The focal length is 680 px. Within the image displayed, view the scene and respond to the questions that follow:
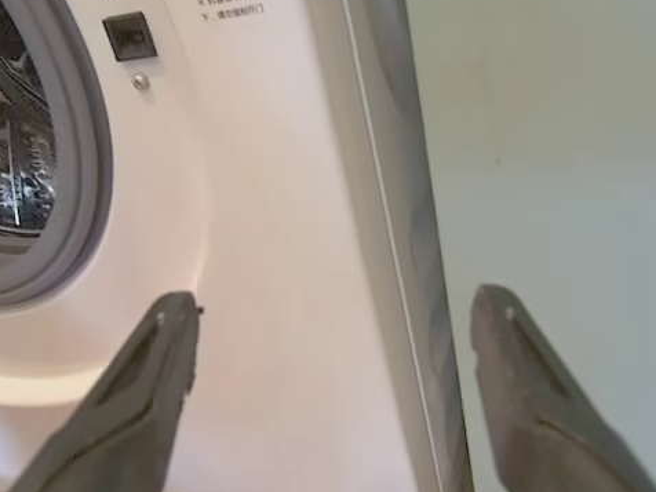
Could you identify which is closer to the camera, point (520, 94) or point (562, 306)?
point (520, 94)

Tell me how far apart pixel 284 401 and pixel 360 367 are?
0.217 feet

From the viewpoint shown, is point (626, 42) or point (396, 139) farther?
point (396, 139)

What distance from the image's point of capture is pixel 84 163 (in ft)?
1.256

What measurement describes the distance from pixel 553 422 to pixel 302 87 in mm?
241

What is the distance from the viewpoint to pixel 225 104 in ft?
1.028

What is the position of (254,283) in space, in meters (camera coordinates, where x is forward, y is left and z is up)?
(0.381, 0.041, -0.021)

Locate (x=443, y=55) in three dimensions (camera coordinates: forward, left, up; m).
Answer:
(0.282, -0.049, 0.081)

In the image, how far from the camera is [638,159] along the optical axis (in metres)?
0.291

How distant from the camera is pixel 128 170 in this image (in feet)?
1.242

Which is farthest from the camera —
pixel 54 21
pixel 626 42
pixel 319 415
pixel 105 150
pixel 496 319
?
pixel 319 415

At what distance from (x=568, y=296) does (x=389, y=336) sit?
10.0cm

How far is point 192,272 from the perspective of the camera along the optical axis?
0.398 metres

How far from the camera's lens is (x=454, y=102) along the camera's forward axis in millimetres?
294

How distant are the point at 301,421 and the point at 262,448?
49 millimetres

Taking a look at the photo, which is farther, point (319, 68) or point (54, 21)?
point (54, 21)

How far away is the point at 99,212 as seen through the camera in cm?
40.9

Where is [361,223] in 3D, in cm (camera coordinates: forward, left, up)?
(34.2, -1.7, 1.1)

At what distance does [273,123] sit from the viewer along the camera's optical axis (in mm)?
314

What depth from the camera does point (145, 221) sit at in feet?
1.303

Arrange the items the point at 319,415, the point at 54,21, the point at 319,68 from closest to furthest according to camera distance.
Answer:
the point at 319,68 < the point at 54,21 < the point at 319,415

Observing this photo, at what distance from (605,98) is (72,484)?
0.266 meters

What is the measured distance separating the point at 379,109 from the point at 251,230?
0.317ft
